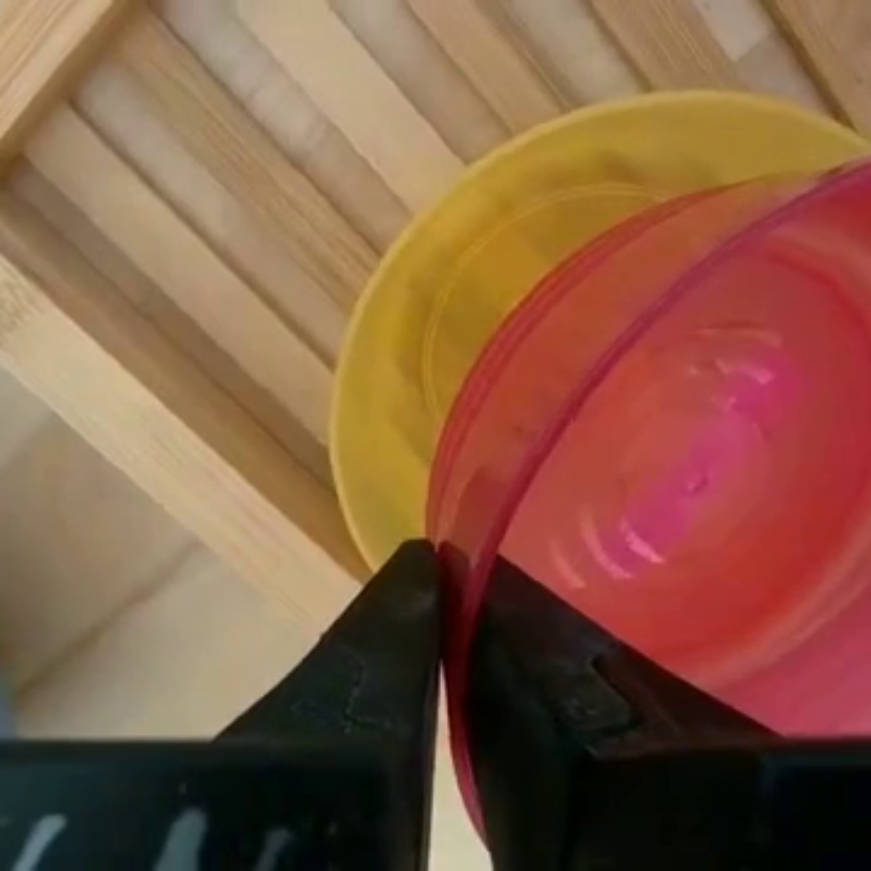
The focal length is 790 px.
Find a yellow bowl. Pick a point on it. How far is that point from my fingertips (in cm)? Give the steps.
Where the fingertips would meet: at (458, 580), depth ≈ 11.0 cm
Yellow bowl: at (429, 315), depth ≈ 16.5 cm
Forward = object depth - fingertip depth = 16.5 - 11.0 = 5.5 cm
Right of the fingertips ≈ -0.1 cm
Down from the fingertips ≈ -4.6 cm
Distance = √(forward² + right² + down²) = √(5.5² + (-0.1)² + (-4.6)²) = 7.2 cm
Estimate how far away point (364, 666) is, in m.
0.068
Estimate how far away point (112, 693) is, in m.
0.230
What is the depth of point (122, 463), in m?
0.173
